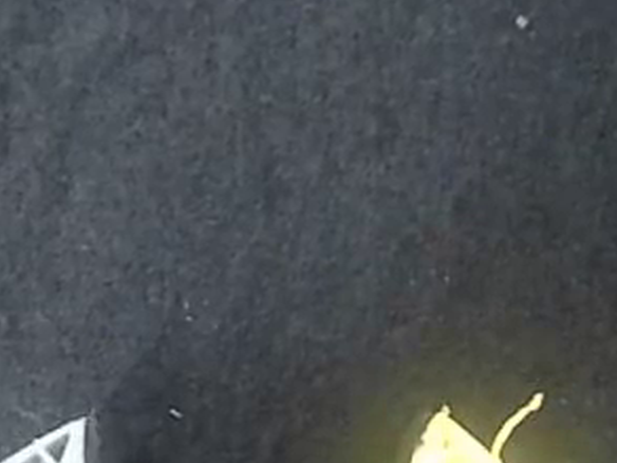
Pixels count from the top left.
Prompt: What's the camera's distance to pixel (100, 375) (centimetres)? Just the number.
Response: 12.3

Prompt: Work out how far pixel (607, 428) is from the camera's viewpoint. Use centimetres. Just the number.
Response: 12.7

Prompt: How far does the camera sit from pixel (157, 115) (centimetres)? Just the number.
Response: 12.7

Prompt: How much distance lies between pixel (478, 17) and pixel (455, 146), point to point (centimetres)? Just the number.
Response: 1.7

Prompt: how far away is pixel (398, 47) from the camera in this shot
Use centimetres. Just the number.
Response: 13.1

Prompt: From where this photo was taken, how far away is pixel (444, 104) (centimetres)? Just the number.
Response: 13.0

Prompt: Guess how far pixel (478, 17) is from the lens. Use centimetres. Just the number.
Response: 13.2

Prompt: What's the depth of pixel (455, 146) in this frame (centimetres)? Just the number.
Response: 13.0

